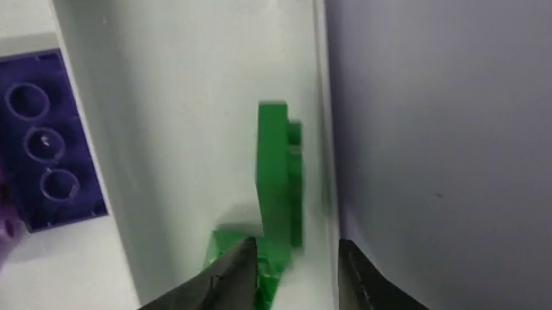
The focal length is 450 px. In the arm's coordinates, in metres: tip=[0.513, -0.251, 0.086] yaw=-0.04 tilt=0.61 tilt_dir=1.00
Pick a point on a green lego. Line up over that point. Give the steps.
Green lego: pixel (278, 191)
Spot straight below the gripper: (279, 223)
Gap right in the picture ≈ -0.001 m
Gap up in the picture ≈ 0.014 m
Picture right, in the arm's axes = (cos(yaw), sin(yaw)) = (cos(-0.04), sin(-0.04)) = (0.999, -0.040)
Picture up, in the arm's axes = (-sin(yaw), cos(yaw)) = (0.040, 0.999)
Move = gap right · picture right + gap up · picture up = -0.001 · (0.999, -0.040) + 0.014 · (0.040, 0.999) = (0.000, 0.014) m
Target = tip + move = (0.513, -0.251) + (0.000, 0.014) = (0.513, -0.237) m
Distance to move = √(0.000² + 0.014²) = 0.014 m
Lined up before the move (within 0.02 m)? 0.014 < 0.02, so yes
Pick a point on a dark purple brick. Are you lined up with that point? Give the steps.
Dark purple brick: pixel (37, 140)
Spot straight below the gripper: (279, 223)
Gap right in the picture ≈ -0.080 m
Gap up in the picture ≈ 0.033 m
Picture right, in the arm's axes = (cos(yaw), sin(yaw)) = (cos(-0.04), sin(-0.04)) = (0.999, -0.040)
Picture up, in the arm's axes = (-sin(yaw), cos(yaw)) = (0.040, 0.999)
Move = gap right · picture right + gap up · picture up = -0.080 · (0.999, -0.040) + 0.033 · (0.040, 0.999) = (-0.079, 0.036) m
Target = tip + move = (0.513, -0.251) + (-0.079, 0.036) = (0.434, -0.215) m
Distance to move = √((-0.079)² + 0.036²) = 0.087 m
Lined up (within 0.02 m)? 0.087 ≥ 0.02, so no
